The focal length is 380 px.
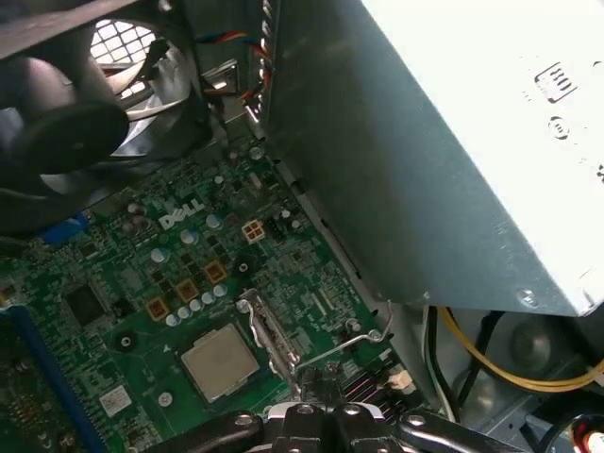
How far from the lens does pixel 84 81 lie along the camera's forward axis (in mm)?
113

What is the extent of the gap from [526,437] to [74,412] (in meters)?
0.26

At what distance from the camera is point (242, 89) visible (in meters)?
0.21

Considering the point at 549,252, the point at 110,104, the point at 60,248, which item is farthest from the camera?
the point at 60,248

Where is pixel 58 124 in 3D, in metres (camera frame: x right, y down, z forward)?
(-0.071, -0.032, 0.108)

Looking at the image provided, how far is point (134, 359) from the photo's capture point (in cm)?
20.3

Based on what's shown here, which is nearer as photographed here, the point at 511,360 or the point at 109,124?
the point at 109,124

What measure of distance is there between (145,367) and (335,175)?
145mm

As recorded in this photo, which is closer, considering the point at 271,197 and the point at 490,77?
the point at 490,77

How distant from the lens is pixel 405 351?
0.769ft

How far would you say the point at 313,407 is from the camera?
105 millimetres

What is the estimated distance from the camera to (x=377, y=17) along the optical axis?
3.75 inches

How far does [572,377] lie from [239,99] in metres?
0.27

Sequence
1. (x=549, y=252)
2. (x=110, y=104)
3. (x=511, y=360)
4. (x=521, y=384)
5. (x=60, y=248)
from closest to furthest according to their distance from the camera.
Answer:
1. (x=549, y=252)
2. (x=110, y=104)
3. (x=521, y=384)
4. (x=60, y=248)
5. (x=511, y=360)

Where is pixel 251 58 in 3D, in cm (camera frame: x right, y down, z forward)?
(-2.4, -8.5, 18.2)

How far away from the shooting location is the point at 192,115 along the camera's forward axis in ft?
0.51

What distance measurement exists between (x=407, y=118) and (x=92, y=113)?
3.74 inches

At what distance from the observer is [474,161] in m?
0.09

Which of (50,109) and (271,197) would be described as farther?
(271,197)

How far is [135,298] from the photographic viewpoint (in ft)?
0.68

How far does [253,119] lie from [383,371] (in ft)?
0.57

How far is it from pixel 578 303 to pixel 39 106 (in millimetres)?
152

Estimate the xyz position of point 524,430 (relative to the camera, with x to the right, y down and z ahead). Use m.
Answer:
(0.139, 0.124, 0.230)
